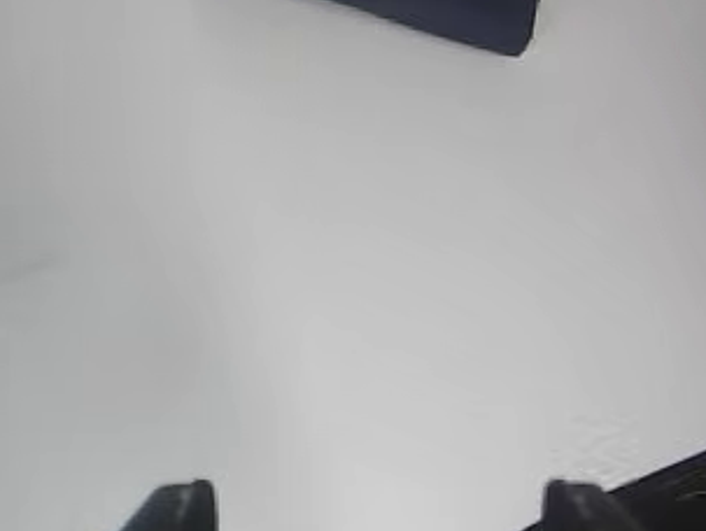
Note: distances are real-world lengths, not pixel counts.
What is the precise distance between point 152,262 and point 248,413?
0.071 m

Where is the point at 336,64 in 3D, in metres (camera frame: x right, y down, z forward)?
(-0.007, -0.083, 0.472)

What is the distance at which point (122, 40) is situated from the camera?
1.527 feet

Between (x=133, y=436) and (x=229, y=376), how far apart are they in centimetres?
4.3

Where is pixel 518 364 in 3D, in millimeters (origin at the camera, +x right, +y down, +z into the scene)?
(66, 40, 459)

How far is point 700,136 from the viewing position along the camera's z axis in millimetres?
480

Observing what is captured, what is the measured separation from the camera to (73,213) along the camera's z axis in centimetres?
45.3

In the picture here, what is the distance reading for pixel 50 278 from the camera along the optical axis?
44.9cm

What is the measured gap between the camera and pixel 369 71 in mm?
472

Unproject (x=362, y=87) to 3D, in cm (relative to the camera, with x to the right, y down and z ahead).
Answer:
(0.4, -7.3, 47.1)

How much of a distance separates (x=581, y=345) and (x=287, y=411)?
0.396 ft

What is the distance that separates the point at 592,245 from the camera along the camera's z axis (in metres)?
0.469

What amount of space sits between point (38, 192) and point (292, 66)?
11.4 cm

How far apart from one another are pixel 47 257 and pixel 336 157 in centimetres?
12.2

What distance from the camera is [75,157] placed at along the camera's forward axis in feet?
1.498

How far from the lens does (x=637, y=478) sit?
0.458m

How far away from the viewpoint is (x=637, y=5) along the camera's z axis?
486mm

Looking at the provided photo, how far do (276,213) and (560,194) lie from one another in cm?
11.7
